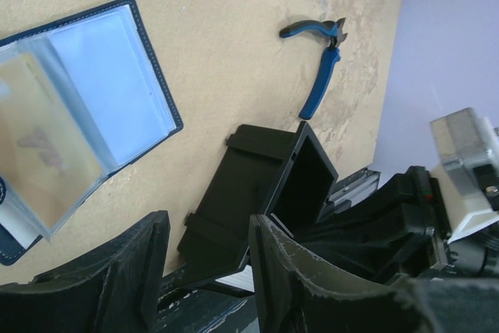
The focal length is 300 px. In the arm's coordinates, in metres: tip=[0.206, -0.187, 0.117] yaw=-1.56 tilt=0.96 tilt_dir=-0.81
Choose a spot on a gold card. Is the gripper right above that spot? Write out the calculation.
Gold card: at (4, 105)
Where the gripper would land: (111, 177)
Offset right in the image ≈ -0.059 m
Offset up in the image ≈ 0.053 m
Image right, in the arm's axes = (cos(yaw), sin(yaw)) = (cos(-1.56), sin(-1.56)) = (0.011, -1.000)
Image up, in the arm's axes = (-sin(yaw), cos(yaw)) = (1.000, 0.011)
Move = offset right · image right + offset up · image up = -0.059 · (0.011, -1.000) + 0.053 · (1.000, 0.011) = (0.052, 0.060) m
Goal = tip + move = (0.206, -0.187) + (0.052, 0.060) = (0.258, -0.127) m
Distance to move = √(0.052² + 0.060²) = 0.079 m
Lined up (within 0.02 m)? 0.079 ≥ 0.02, so no
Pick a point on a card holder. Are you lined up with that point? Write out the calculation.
Card holder: at (51, 110)
Where the gripper would land: (111, 177)
Offset right in the image ≈ -0.035 m
Offset up in the image ≈ 0.048 m
Image right, in the arm's axes = (cos(yaw), sin(yaw)) = (cos(-1.56), sin(-1.56)) = (0.011, -1.000)
Image up, in the arm's axes = (-sin(yaw), cos(yaw)) = (1.000, 0.011)
Move = offset right · image right + offset up · image up = -0.035 · (0.011, -1.000) + 0.048 · (1.000, 0.011) = (0.048, 0.036) m
Goal = tip + move = (0.206, -0.187) + (0.048, 0.036) = (0.254, -0.151) m
Distance to move = √(0.048² + 0.036²) = 0.060 m
Lined up (within 0.02 m)? 0.060 ≥ 0.02, so no
